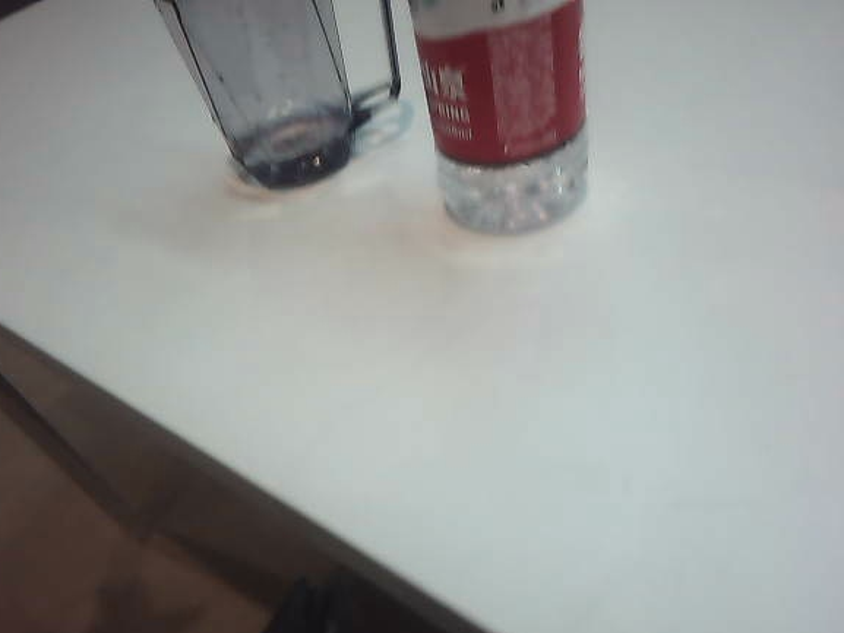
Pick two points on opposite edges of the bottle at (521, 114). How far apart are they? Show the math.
Real size: about 5.9 cm
Endpoints: (431, 117), (584, 112)
Size in pixels = sqrt((584 - 431)^2 + (117 - 112)^2) = 153 px
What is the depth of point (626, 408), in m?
0.211
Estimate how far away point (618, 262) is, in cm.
25.9
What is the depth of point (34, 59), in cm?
64.4
